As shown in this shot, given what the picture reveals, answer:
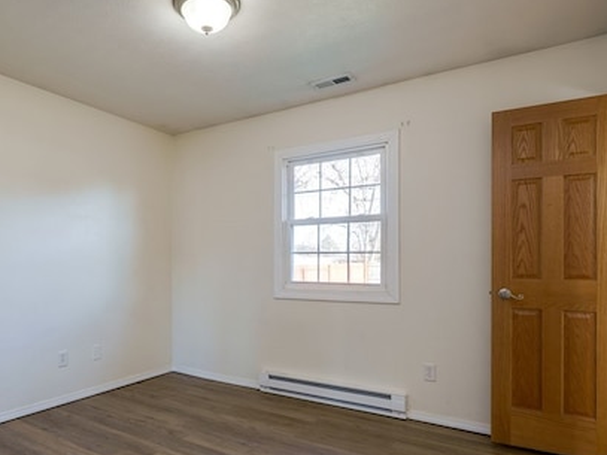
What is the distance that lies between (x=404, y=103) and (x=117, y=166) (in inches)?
104

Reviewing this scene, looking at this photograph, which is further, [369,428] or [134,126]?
[134,126]

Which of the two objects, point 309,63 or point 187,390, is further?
point 187,390

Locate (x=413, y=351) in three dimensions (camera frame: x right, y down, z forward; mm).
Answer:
(820, 963, 3270)

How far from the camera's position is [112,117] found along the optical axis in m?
3.83

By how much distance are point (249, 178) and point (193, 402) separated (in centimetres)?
216

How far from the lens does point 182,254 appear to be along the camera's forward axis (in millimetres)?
4388

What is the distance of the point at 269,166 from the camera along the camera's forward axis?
157 inches

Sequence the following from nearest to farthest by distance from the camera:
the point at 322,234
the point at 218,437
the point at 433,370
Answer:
the point at 218,437 < the point at 433,370 < the point at 322,234

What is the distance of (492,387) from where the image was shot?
2870mm

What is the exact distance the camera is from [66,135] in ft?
11.1

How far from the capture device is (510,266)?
291cm

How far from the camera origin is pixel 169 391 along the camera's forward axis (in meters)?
3.58

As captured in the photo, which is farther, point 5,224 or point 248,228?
point 248,228

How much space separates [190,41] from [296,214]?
178 cm

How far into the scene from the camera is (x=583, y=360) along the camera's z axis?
2706 mm

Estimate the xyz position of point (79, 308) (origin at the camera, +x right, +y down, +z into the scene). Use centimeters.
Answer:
(-201, 72, 336)

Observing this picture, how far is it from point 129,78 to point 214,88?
68 centimetres

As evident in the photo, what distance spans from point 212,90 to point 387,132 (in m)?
1.46

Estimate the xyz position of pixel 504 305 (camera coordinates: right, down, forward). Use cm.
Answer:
(128, 52, 290)

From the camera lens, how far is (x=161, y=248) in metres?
4.33

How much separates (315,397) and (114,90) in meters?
3.11

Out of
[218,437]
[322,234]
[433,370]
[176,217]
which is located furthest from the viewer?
[176,217]
